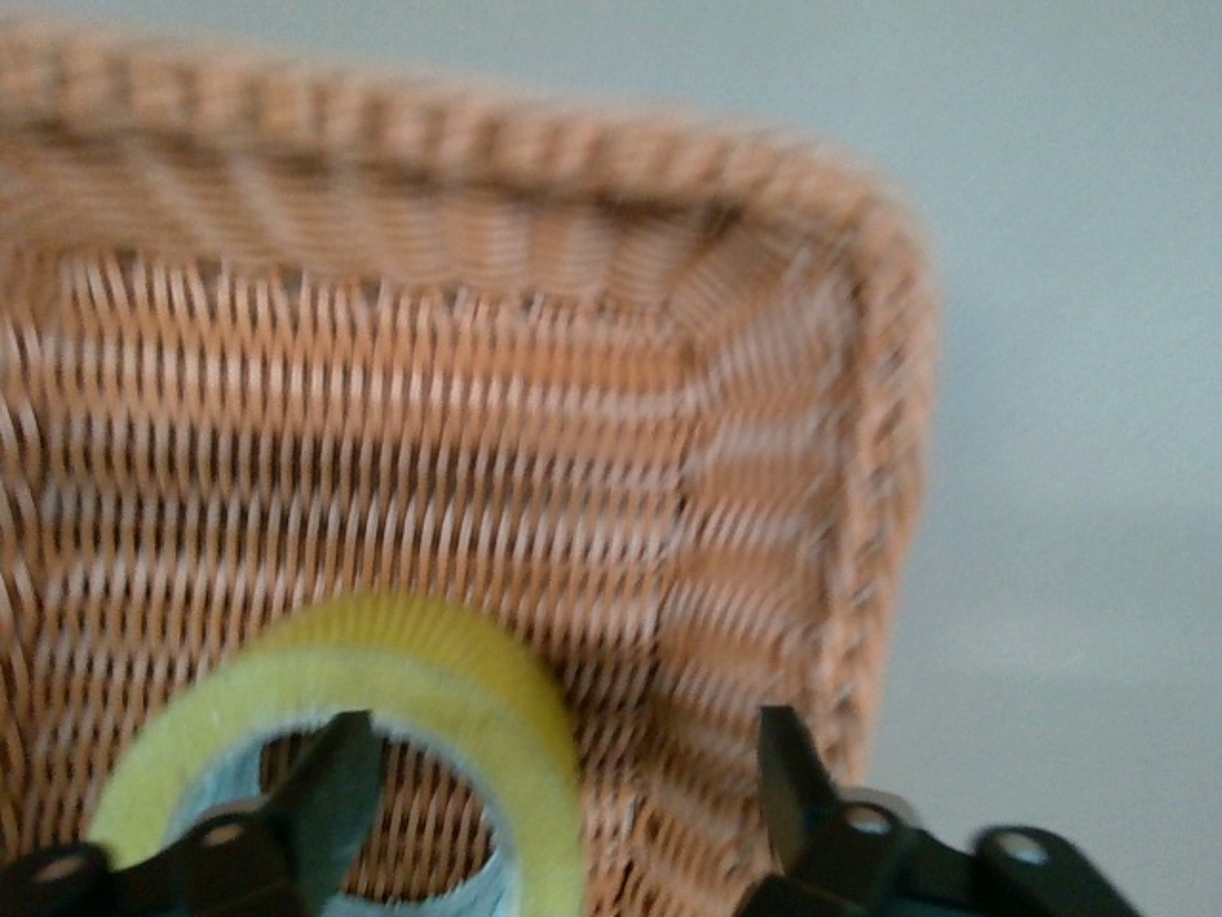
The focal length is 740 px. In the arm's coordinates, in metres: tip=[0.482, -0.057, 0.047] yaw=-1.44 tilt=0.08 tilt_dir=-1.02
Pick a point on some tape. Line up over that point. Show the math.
Tape: pixel (447, 686)
Spot straight below the gripper: (564, 659)
Offset right in the picture: about -0.026 m
Offset up in the picture: about 0.010 m (as if seen from straight overhead; perspective puts the point's pixel below the landing spot)
Picture right, in the arm's axes = (cos(yaw), sin(yaw)) = (cos(-1.44), sin(-1.44)) = (0.130, -0.991)
Picture up, in the arm's axes = (-sin(yaw), cos(yaw)) = (0.991, 0.130)
Move = offset right * picture right + offset up * picture up = -0.026 * (0.130, -0.991) + 0.010 * (0.991, 0.130) = (0.007, 0.027) m
Target = tip + move = (0.482, -0.057) + (0.007, 0.027) = (0.489, -0.030) m
Distance to move = sqrt(0.007^2 + 0.027^2) = 0.028 m
Already lined up (within 0.02 m)? 0.028 >= 0.02, so no
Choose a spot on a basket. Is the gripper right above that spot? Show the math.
Basket: pixel (579, 373)
Spot straight below the gripper: (564, 659)
Offset right in the picture: about 0.005 m
Offset up in the picture: about 0.080 m
Picture right, in the arm's axes = (cos(yaw), sin(yaw)) = (cos(-1.44), sin(-1.44)) = (0.130, -0.991)
Picture up, in the arm's axes = (-sin(yaw), cos(yaw)) = (0.991, 0.130)
Move = offset right * picture right + offset up * picture up = 0.005 * (0.130, -0.991) + 0.080 * (0.991, 0.130) = (0.080, 0.005) m
Target = tip + move = (0.482, -0.057) + (0.080, 0.005) = (0.562, -0.052) m
Distance to move = sqrt(0.080^2 + 0.005^2) = 0.080 m
Lined up (within 0.02 m)? 0.080 >= 0.02, so no
